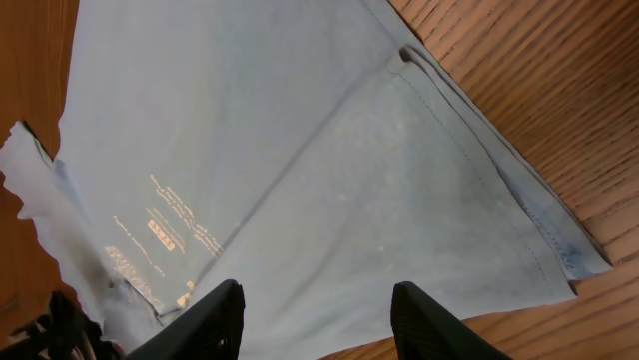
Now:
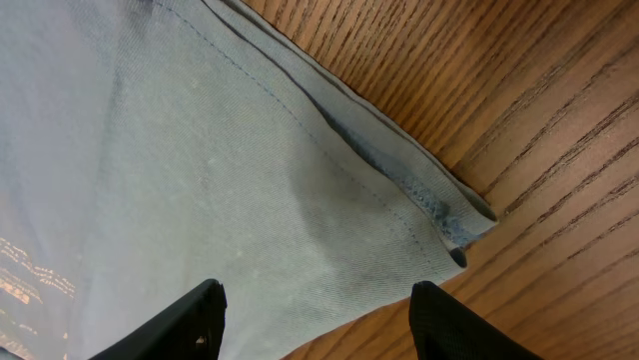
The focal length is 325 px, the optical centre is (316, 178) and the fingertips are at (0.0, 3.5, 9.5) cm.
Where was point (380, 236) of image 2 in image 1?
[509, 259]
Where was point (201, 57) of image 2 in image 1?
[414, 111]
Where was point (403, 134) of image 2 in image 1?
[550, 190]
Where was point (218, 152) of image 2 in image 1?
[397, 175]
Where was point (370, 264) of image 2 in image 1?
[494, 279]
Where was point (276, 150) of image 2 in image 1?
[446, 182]
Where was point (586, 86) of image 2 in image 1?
out of view
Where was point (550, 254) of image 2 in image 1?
out of view
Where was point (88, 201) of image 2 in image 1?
[268, 186]
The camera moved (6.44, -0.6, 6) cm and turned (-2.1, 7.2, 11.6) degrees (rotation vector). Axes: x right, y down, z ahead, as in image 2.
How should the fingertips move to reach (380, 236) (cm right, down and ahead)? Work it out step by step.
Match in image 1: (509, 259)
Lens distortion: small
Corrected for the turn = (509, 259) rotated by (2.1, -7.2, -11.6) degrees = (467, 208)
Disparity in x = 467 - 380 = 87 px
Pixels from centre = 467 - 316 = 151 px
Depth = (focal length * move right - pixels from centre * move ahead) / disparity = (325 * 6.44 - 151 * 6) / 87 = (2093 - 906) / 87 = 1187 / 87 = 13.6 cm
Right of the camera = (x - centre x) * depth / focal length = (380 - 316) * 13.6 / 325 = 2.7 cm
Down from the camera = (y - centre y) * depth / focal length = (236 - 178) * 13.6 / 325 = 2.4 cm
From the fingertips = (right, down, depth) - fingertips = (2.7, 2.4, 13.6) - (0.0, 3.5, 9.5) = (2.7, -1.1, 4.1) cm
Would the fingertips close on that exact spot? no
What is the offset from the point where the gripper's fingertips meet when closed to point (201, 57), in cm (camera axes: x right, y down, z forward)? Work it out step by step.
Match in image 1: (414, 111)
Lens distortion: small
Corrected for the turn = (414, 111) rotated by (2.1, -7.2, -11.6) degrees = (356, 86)
Disparity in x = 356 - 201 = 155 px
Pixels from centre = 356 - 316 = 40 px
Depth = (focal length * move right - pixels from centre * move ahead) / disparity = (325 * 6.44 - 40 * 6) / 155 = (2093 - 240) / 155 = 1853 / 155 = 12.0 cm
Right of the camera = (x - centre x) * depth / focal length = (201 - 316) * 12.0 / 325 = -4.2 cm
Down from the camera = (y - centre y) * depth / focal length = (57 - 178) * 12.0 / 325 = -4.5 cm
From the fingertips = (right, down, depth) - fingertips = (-4.2, -4.5, 12.0) - (0.0, 3.5, 9.5) = (-4.2, -8.0, 2.5) cm
Would the fingertips close on that exact spot? no
